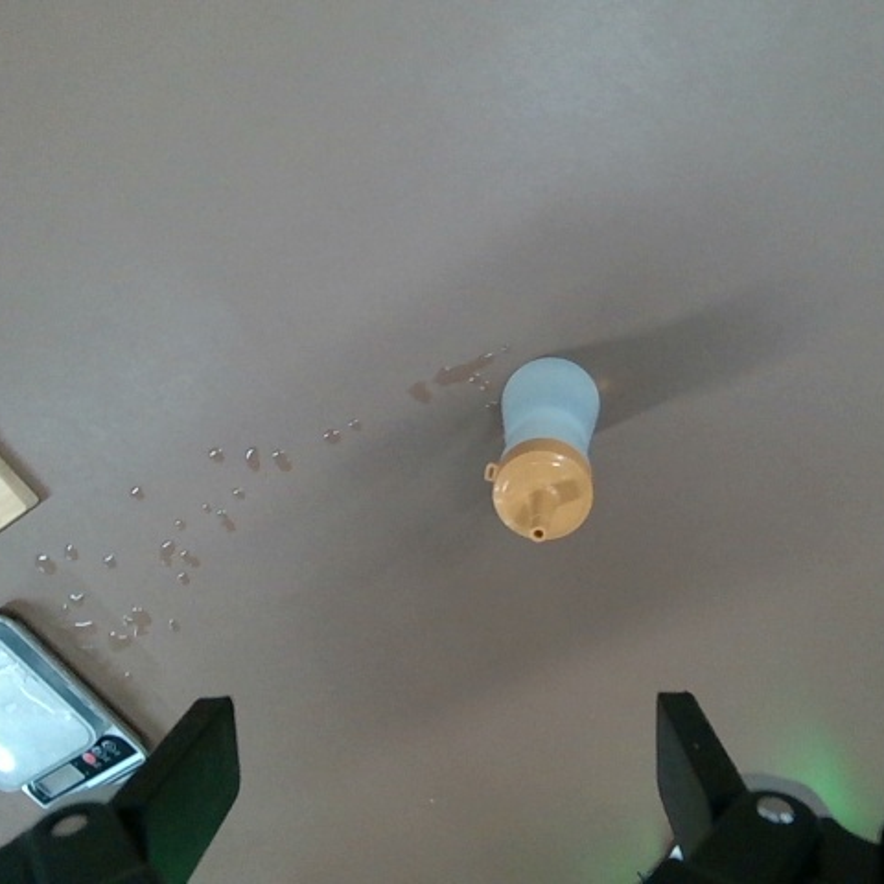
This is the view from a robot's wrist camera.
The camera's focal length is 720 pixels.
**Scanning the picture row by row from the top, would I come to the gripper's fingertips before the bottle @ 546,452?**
No.

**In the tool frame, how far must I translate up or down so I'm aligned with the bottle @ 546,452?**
Up by 1.2 inches.

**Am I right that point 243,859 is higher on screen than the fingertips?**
No.

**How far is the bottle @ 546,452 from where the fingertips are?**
Approximately 8.6 inches.

